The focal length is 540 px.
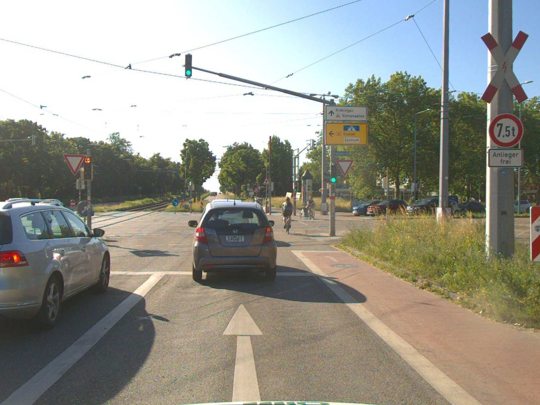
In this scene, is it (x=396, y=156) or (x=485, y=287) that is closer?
(x=485, y=287)

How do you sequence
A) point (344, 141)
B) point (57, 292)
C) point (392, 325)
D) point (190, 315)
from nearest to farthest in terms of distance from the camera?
point (57, 292)
point (392, 325)
point (190, 315)
point (344, 141)

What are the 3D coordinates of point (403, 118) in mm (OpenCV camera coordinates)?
(18008, -10822, 73984)

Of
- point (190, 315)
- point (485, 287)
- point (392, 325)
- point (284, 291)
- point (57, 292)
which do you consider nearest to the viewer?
point (57, 292)

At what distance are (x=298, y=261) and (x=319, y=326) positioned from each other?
7.37 meters

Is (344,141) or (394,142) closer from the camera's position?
(344,141)

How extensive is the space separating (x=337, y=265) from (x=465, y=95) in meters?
70.6

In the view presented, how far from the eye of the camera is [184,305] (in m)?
8.27

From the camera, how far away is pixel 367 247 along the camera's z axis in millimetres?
15760

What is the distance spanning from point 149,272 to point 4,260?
20.5 feet

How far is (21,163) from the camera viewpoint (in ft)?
255

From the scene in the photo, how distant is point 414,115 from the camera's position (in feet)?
232

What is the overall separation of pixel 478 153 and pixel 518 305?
2868 inches

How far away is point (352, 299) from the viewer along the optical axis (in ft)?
29.3

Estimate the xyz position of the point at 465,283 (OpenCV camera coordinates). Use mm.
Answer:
(3274, 1289, 9217)

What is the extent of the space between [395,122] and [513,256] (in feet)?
225

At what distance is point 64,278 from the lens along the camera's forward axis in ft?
22.9

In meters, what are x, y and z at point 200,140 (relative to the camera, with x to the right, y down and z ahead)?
(-10.01, -8.59, 78.77)

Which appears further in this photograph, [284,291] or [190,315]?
[284,291]

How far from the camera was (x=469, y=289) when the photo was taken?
9.13 metres

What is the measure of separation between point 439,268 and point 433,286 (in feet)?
1.13

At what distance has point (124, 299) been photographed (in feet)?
28.6

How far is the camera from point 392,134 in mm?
71473
